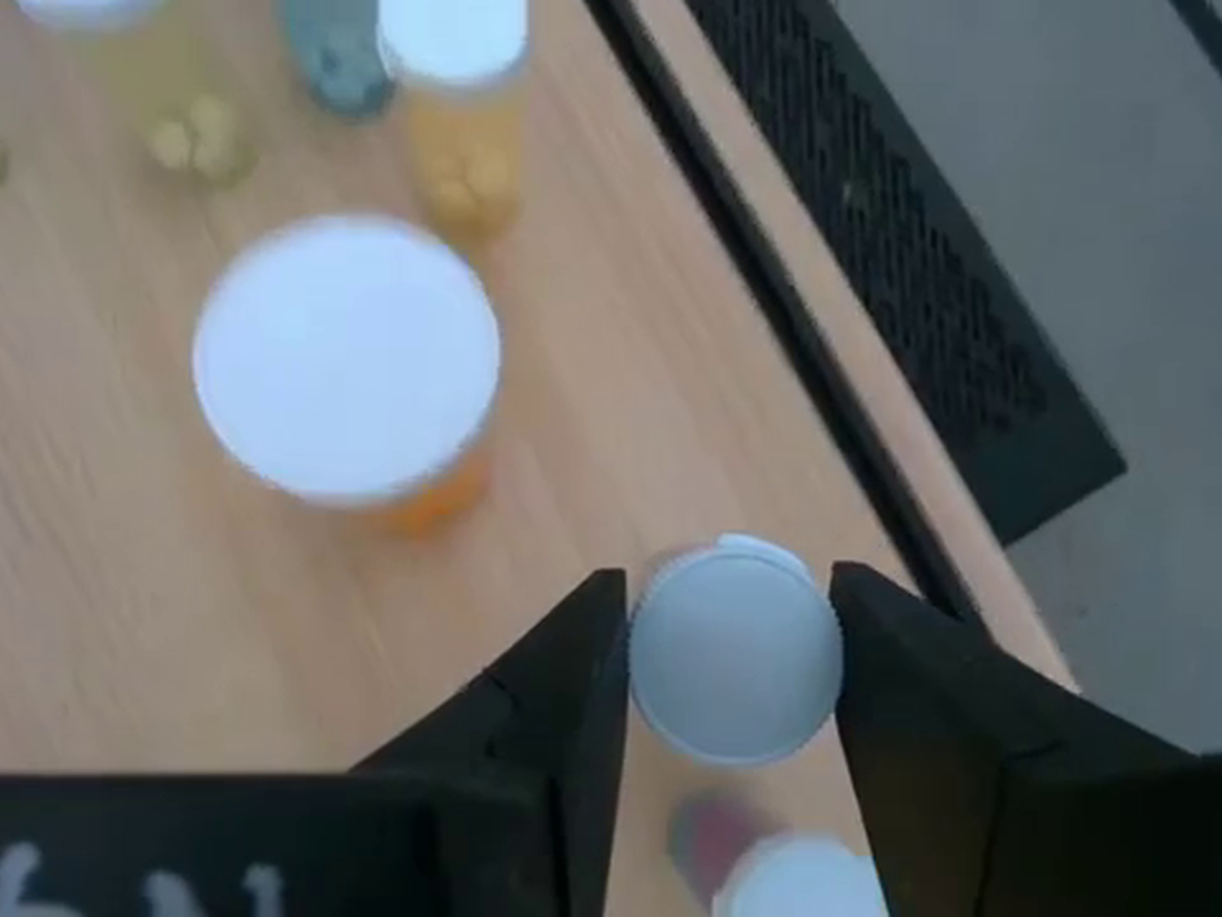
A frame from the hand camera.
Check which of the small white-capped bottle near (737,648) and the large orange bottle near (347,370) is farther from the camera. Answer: large orange bottle
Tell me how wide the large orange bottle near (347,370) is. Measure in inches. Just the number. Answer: 1.7
